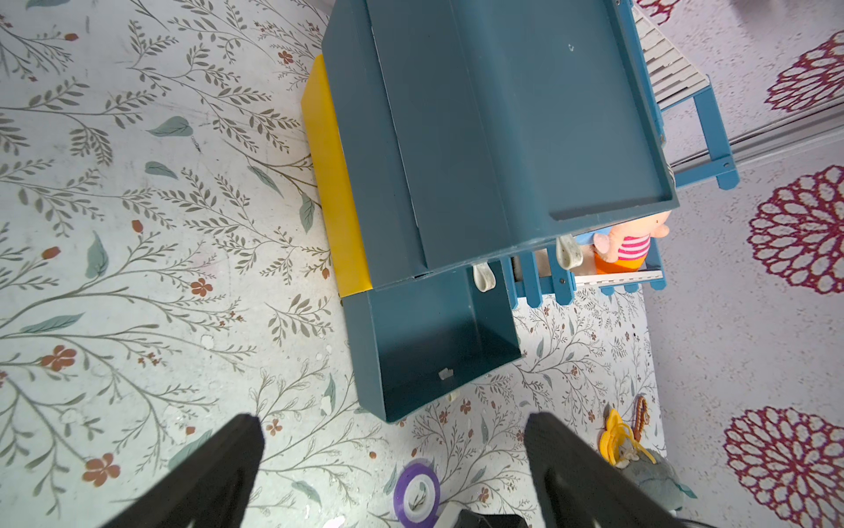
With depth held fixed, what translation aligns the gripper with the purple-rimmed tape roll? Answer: right 0.011 m and down 0.236 m
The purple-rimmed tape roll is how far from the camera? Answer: 0.306 m
